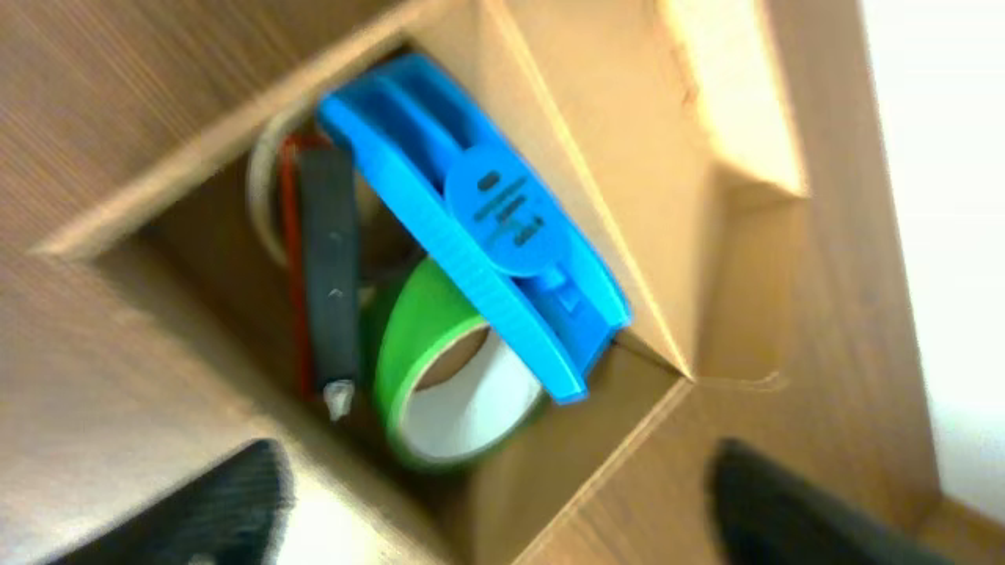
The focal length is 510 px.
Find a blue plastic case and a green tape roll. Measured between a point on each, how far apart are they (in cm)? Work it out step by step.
Blue plastic case: at (456, 182), depth ≈ 18.6 cm
Green tape roll: at (451, 418), depth ≈ 26.3 cm
Offset in the image plane ≈ 10.7 cm
Depth offset = 26.3 - 18.6 = 7.7 cm
Distance = √(offset in the image plane² + depth offset²) = √(10.7² + 7.7²) = 13.2 cm
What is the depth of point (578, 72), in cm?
18.6
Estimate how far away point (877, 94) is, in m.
0.422
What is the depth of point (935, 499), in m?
0.700
